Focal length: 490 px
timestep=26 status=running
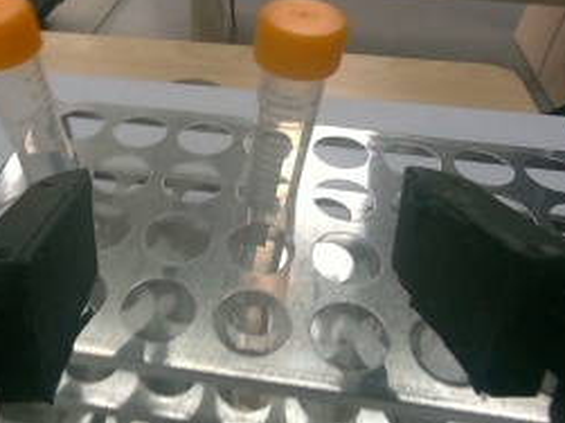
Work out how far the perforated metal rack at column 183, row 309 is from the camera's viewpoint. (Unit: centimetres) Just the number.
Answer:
10.7
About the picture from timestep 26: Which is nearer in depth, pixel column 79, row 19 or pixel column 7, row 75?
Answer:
pixel column 7, row 75
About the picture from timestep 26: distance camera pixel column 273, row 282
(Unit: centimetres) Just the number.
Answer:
11.6
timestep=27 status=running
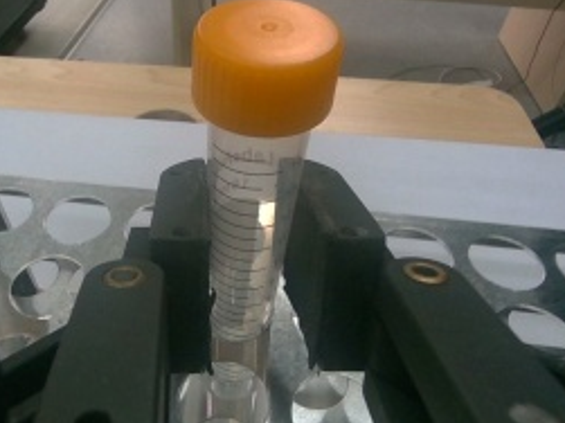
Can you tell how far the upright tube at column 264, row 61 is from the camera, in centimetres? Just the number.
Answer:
5.5
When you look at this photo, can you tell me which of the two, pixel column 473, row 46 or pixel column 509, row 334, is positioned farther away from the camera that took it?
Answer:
pixel column 473, row 46
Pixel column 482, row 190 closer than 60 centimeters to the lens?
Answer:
yes
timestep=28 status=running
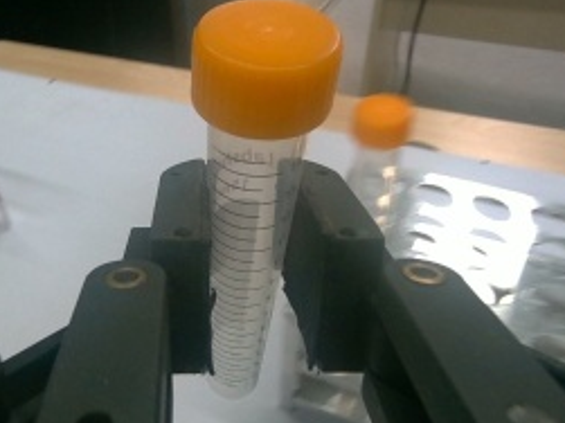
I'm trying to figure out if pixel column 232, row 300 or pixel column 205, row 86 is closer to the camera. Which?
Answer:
pixel column 205, row 86
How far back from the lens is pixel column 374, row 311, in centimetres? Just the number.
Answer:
7.8
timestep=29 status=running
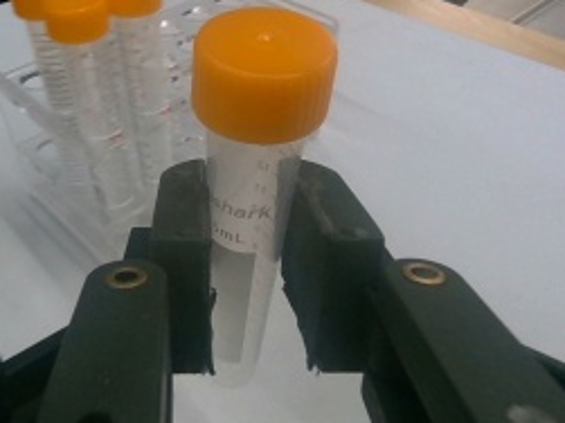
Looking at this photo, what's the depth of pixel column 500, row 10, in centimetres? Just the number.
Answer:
213.5
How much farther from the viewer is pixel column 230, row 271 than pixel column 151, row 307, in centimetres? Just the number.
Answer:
2.6
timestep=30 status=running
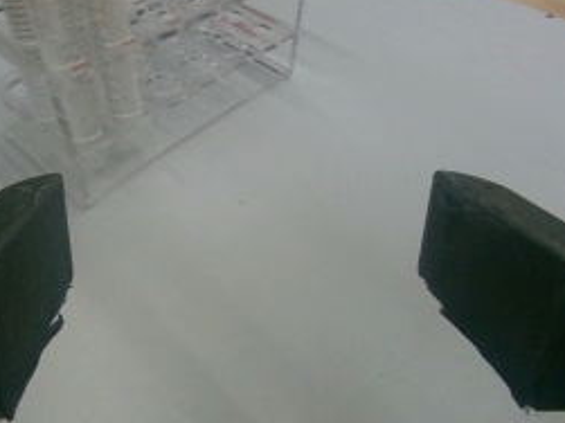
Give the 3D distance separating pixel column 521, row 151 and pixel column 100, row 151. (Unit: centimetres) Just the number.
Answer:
21.8
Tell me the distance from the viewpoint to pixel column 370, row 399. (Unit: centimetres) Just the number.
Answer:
18.3
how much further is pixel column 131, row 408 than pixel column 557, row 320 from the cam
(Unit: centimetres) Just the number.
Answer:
9.3
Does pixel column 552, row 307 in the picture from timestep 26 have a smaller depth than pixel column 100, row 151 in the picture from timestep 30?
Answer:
yes
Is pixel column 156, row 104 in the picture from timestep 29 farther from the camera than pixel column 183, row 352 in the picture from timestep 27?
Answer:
yes
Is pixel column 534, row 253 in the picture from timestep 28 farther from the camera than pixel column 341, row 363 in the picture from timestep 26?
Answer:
yes
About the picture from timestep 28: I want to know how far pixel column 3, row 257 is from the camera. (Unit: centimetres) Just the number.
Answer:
28.6
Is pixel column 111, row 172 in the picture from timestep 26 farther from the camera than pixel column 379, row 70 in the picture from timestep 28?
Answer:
no
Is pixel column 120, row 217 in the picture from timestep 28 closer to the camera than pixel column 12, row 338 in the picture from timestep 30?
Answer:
no
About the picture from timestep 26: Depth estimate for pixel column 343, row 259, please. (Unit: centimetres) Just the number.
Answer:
12.9
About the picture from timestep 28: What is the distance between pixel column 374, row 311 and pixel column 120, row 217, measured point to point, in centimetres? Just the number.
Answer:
27.2
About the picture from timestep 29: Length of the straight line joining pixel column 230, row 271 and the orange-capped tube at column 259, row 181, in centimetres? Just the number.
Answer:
2.5
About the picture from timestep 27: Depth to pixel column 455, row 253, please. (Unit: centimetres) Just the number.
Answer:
13.9
